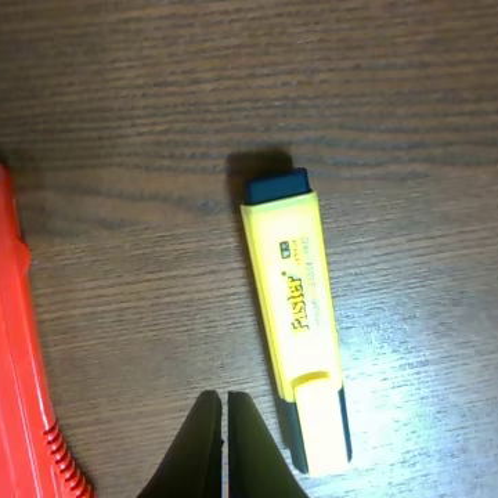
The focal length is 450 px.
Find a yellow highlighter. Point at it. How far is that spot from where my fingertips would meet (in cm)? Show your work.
Where the fingertips would meet: at (226, 412), depth ≈ 9.5 cm
Yellow highlighter: at (281, 209), depth ≈ 14.7 cm
Ahead = object depth − fingertip depth = 14.7 − 9.5 = 5.2 cm
Right of the fingertips ≈ 1.8 cm
Down from the fingertips ≈ -4.7 cm
Straight-line distance = √(ahead² + right² + down²) = √(5.2² + 1.8² + (-4.7)²) = 7.2 cm
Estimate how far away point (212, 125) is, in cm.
15.2
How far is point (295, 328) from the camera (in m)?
0.160
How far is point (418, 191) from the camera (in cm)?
16.6
